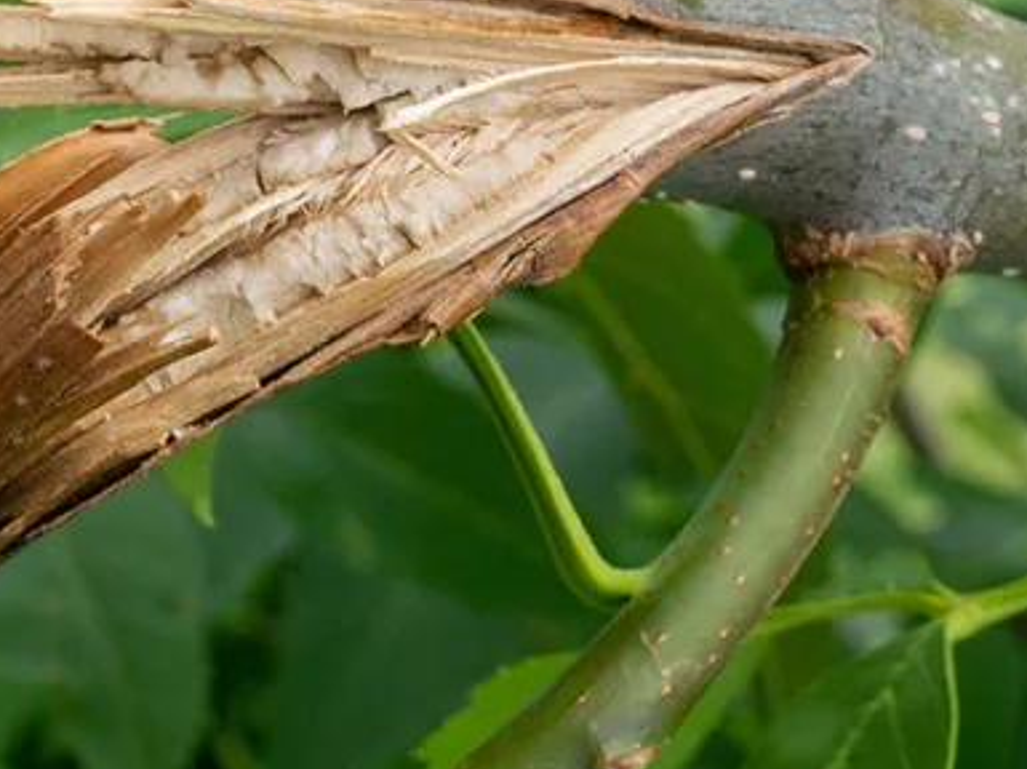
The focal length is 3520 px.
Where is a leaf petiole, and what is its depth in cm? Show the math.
Pixel: (542, 484)
Edge pixels: (457, 327), (612, 607)
Size in the image = √((612 − 457)² + (607 − 327)²) = 320 px
Real size ≈ 2.7 cm
Distance = focal length × real size ÷ size in the image = 3520 × 2.7 ÷ 320 = 29.7 cm
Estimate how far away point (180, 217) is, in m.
0.274
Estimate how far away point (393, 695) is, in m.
0.530
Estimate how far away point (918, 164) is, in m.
0.305
